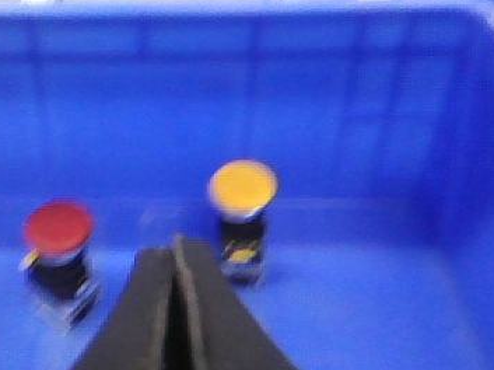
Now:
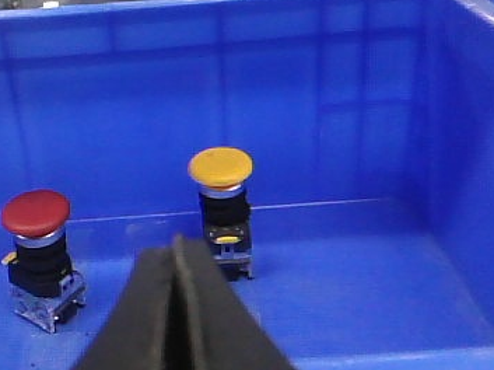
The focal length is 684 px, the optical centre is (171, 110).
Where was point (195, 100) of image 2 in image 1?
[220, 103]
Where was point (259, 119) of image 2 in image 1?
[283, 125]
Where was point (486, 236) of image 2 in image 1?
out of view
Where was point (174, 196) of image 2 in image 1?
[190, 189]
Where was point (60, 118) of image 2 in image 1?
[83, 111]
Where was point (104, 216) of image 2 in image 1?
[121, 199]
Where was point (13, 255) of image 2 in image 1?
[33, 258]
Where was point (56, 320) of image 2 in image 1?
[71, 324]
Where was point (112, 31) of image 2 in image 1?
[144, 34]
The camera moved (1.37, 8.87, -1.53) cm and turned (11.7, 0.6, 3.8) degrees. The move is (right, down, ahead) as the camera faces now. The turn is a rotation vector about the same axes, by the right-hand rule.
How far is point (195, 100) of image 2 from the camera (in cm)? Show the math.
In image 1: (220, 103)
Lens distortion: small
With the camera's turn undone = (220, 103) rotated by (-11.7, -0.6, -3.8) degrees = (218, 241)
Parallax in y = 241 − 100 = 141 px
Pixels from centre = 241 − 110 = 131 px
Depth = (focal length × move down − pixels from centre × move ahead) / parallax = (684 × 8.87 − 131 × (-1.53)) / 141 = (6067.08 − (-200.43)) / 141 = 6267.51 / 141 = 44.5 cm
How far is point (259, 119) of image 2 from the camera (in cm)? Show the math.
In image 1: (283, 125)
Lens distortion: small
With the camera's turn undone = (283, 125) rotated by (-11.7, -0.6, -3.8) degrees = (284, 260)
Parallax in y = 260 − 119 = 141 px
Pixels from centre = 260 − 110 = 150 px
Depth = (focal length × move down − pixels from centre × move ahead) / parallax = (684 × 8.87 − 150 × (-1.53)) / 141 = (6067.08 − (-229.5)) / 141 = 6296.58 / 141 = 44.7 cm
